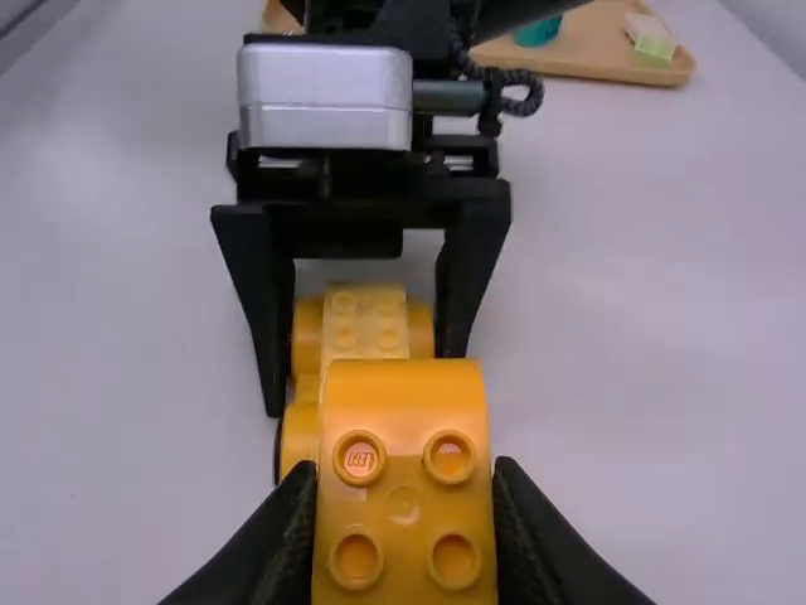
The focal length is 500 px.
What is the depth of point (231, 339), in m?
0.223
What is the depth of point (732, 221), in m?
0.317
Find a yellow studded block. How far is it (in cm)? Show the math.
Position in the image: (404, 507)
Edges: (319, 482), (490, 482)
Size in pixels = 490 − 319 = 171 px
True size ≈ 3.0 cm
Depth = focal length × true size ÷ size in pixels = 500 × 3.0 ÷ 171 = 8.8 cm
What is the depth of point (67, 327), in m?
0.218
